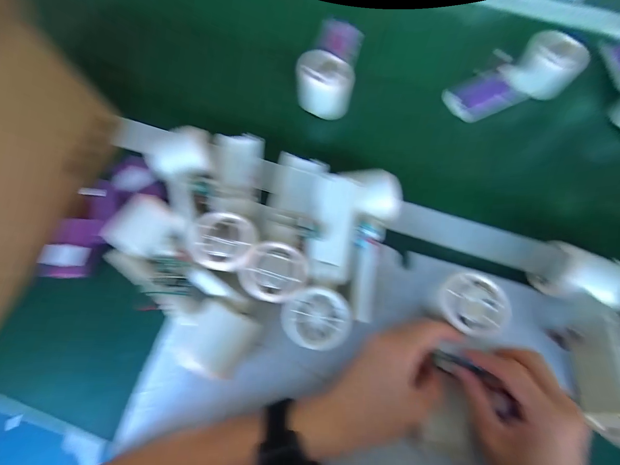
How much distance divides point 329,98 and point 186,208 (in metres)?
0.228

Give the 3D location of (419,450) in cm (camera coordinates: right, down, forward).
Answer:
(10.0, 19.9, 25.9)

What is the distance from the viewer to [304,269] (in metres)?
0.271

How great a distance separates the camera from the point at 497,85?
395mm

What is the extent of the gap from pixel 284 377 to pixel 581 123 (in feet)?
2.152

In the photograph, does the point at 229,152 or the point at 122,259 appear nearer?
the point at 122,259

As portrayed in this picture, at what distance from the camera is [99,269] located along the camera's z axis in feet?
1.040

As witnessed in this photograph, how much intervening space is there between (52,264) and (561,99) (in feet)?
2.707

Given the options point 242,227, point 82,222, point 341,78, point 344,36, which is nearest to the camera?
point 242,227

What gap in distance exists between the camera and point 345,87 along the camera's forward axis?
0.370m

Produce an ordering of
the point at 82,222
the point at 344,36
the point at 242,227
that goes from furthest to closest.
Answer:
the point at 344,36, the point at 82,222, the point at 242,227

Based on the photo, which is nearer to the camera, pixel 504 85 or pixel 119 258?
pixel 119 258

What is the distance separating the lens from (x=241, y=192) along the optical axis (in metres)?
0.317

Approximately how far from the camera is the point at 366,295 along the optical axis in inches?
10.69

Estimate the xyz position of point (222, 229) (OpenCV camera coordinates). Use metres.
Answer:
(-0.084, -0.003, 0.273)

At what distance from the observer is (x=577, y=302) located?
0.913 ft

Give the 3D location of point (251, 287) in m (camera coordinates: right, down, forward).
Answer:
(-0.054, 0.051, 0.262)

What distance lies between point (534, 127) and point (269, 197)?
2.058 ft

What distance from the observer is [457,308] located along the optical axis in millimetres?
260

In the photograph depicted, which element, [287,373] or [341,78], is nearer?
[287,373]

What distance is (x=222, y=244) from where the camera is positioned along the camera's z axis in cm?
27.0

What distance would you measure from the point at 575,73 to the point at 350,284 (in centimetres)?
41.5

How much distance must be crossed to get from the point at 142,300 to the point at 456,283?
286mm
